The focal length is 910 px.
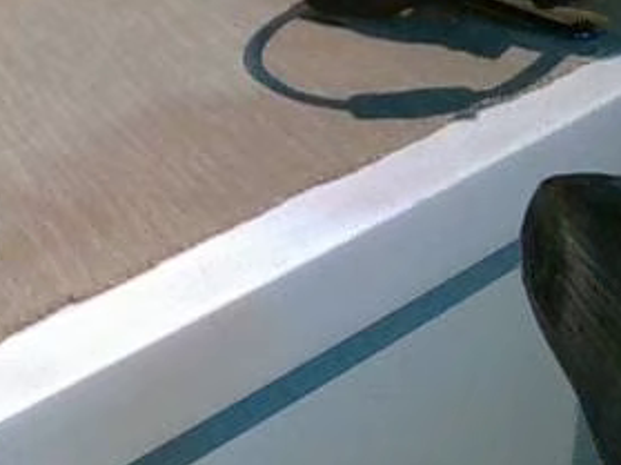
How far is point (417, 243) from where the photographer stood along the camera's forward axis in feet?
0.832

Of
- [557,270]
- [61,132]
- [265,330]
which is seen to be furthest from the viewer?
[61,132]

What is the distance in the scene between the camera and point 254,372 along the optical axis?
0.775ft

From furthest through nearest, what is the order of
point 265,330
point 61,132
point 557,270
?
point 61,132 → point 265,330 → point 557,270

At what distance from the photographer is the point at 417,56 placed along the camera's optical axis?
30.2cm

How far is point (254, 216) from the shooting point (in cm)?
24.0

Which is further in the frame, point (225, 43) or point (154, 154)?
point (225, 43)

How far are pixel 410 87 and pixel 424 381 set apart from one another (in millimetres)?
103

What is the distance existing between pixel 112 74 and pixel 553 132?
5.47 inches

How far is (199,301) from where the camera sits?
217mm

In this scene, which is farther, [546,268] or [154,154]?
[154,154]

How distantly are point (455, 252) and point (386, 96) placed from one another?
52mm

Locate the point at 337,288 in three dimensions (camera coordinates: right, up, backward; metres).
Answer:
(0.006, -0.014, -0.241)

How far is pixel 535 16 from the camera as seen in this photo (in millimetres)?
317

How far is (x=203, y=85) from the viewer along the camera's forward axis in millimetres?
289

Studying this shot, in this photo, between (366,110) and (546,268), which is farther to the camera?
(366,110)

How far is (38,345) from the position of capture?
0.205 meters

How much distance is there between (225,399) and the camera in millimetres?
233

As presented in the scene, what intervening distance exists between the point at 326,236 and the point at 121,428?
6.9cm

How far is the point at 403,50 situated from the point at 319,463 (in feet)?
0.455

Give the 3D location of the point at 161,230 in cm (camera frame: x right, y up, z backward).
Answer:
(-3.9, 0.0, -23.6)

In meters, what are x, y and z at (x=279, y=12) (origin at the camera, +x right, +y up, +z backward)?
(-0.011, 0.081, -0.330)

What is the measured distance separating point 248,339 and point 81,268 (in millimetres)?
45
